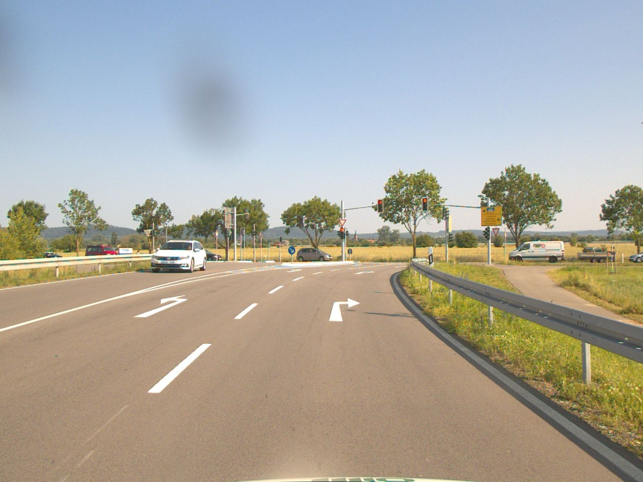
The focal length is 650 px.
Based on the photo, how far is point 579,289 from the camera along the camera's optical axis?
3893cm

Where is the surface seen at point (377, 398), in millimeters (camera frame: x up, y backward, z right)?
(-1437, -6229, 535)

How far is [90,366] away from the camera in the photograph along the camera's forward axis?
762cm

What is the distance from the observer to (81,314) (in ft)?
42.0

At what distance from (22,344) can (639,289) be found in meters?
33.6

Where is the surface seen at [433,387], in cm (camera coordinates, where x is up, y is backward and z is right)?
(-147, -679, 117)

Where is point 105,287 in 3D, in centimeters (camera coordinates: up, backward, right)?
(-135, -1971, -654)

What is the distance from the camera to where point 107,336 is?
33.0 feet

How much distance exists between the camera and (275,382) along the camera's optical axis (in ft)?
22.6

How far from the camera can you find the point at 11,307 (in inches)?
550

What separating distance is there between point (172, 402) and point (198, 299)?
10390mm

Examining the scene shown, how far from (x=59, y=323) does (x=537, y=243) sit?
66290 millimetres

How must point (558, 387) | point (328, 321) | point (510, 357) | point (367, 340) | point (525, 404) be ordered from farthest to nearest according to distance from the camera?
point (328, 321), point (367, 340), point (510, 357), point (558, 387), point (525, 404)

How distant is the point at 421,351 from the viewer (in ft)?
29.2

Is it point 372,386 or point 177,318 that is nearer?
point 372,386

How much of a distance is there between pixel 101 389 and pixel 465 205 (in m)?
58.8

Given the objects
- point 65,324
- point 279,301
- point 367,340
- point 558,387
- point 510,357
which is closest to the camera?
point 558,387

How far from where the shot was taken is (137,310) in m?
13.7

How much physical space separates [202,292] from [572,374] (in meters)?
12.6

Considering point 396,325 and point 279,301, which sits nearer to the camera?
point 396,325

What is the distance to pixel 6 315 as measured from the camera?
12542mm

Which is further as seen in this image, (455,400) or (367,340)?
(367,340)

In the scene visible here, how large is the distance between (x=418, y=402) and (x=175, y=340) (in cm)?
476
